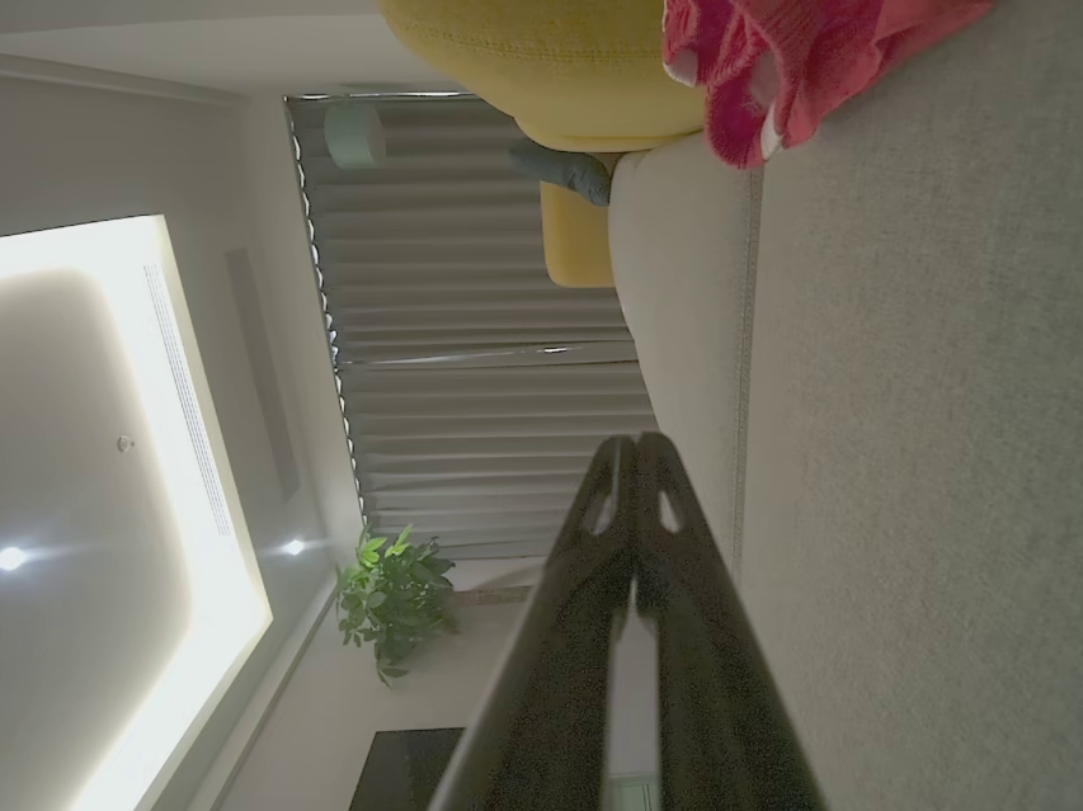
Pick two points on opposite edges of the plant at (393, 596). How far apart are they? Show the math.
Physical size ≈ 66.8 cm
Opposite edges: (344, 637), (441, 557)
Size in pixels = sqrt((441 - 344)^2 + (637 - 557)^2) = 126 px
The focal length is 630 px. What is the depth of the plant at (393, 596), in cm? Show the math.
Depth = focal length * physical size / size in pixels = 630 * 66.8 / 126 = 334.0 cm
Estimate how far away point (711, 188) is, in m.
0.683
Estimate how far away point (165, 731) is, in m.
2.579
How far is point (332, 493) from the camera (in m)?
4.178
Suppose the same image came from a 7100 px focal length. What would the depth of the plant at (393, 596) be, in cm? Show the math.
Depth = focal length * physical size / size in pixels = 7100 * 66.8 / 126 = 3764.1 cm
